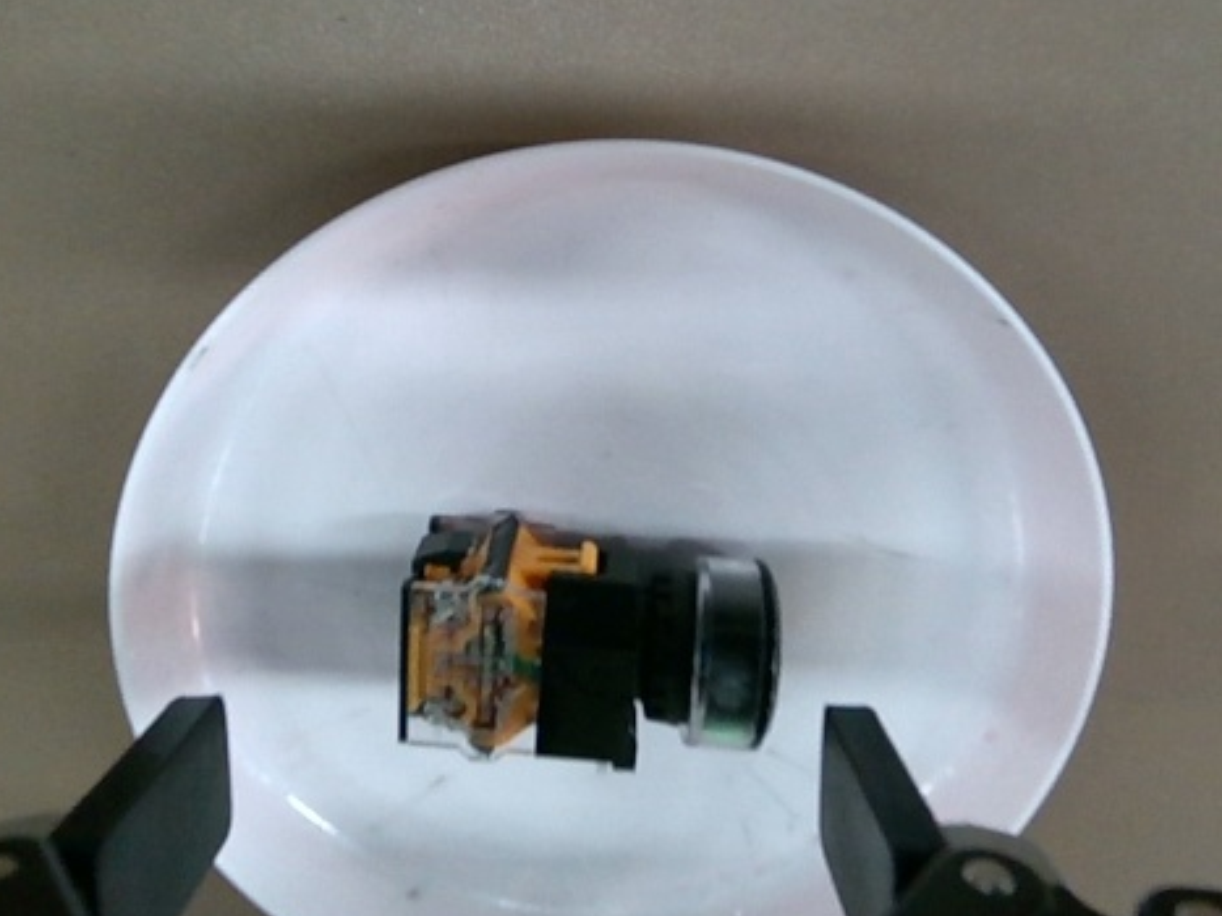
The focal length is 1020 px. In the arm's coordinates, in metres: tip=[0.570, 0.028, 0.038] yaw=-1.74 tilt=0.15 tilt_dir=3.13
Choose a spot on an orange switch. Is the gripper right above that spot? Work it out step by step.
Orange switch: at (579, 642)
Where the gripper would land: (536, 680)
Offset right in the picture ≈ 0.007 m
Offset up in the picture ≈ 0.006 m
Picture right, in the arm's axes = (cos(yaw), sin(yaw)) = (cos(-1.74), sin(-1.74)) = (-0.168, -0.986)
Picture up, in the arm's axes = (-sin(yaw), cos(yaw)) = (0.986, -0.168)
Move = offset right · picture right + offset up · picture up = 0.007 · (-0.168, -0.986) + 0.006 · (0.986, -0.168) = (0.005, -0.008) m
Target = tip + move = (0.570, 0.028) + (0.005, -0.008) = (0.575, 0.020) m
Distance to move = √(0.005² + (-0.008)²) = 0.009 m
Lined up (within 0.02 m)? 0.009 < 0.02, so yes
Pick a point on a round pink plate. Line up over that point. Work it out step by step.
Round pink plate: at (624, 331)
Where the gripper would land: (536, 680)
Offset right in the picture ≈ 0.017 m
Offset up in the picture ≈ 0.057 m
Picture right, in the arm's axes = (cos(yaw), sin(yaw)) = (cos(-1.74), sin(-1.74)) = (-0.168, -0.986)
Picture up, in the arm's axes = (-sin(yaw), cos(yaw)) = (0.986, -0.168)
Move = offset right · picture right + offset up · picture up = 0.017 · (-0.168, -0.986) + 0.057 · (0.986, -0.168) = (0.053, -0.026) m
Target = tip + move = (0.570, 0.028) + (0.053, -0.026) = (0.623, 0.002) m
Distance to move = √(0.053² + (-0.026)²) = 0.059 m
Already lined up (within 0.02 m)? 0.059 ≥ 0.02, so no
